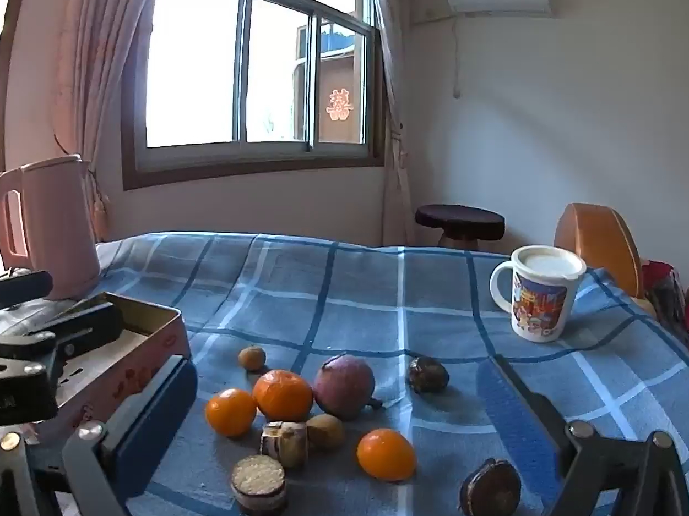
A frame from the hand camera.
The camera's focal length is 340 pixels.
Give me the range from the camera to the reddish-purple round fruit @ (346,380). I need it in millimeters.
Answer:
Around 240 mm
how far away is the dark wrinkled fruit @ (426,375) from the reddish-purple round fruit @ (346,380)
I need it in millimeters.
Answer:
Around 83 mm
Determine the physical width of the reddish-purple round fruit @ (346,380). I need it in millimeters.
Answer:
Around 49 mm
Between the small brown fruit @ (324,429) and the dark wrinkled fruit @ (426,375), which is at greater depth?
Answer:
The dark wrinkled fruit
